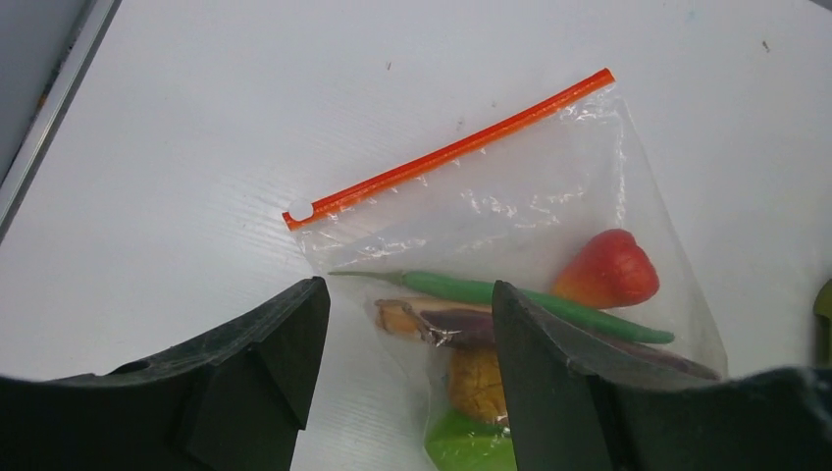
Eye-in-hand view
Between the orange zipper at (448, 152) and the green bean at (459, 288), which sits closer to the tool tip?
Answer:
the green bean
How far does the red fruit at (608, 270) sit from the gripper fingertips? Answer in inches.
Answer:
8.1 inches
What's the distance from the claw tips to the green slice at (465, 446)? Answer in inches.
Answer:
6.6 inches
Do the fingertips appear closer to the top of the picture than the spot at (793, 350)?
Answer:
yes
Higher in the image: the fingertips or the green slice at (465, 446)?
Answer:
the fingertips
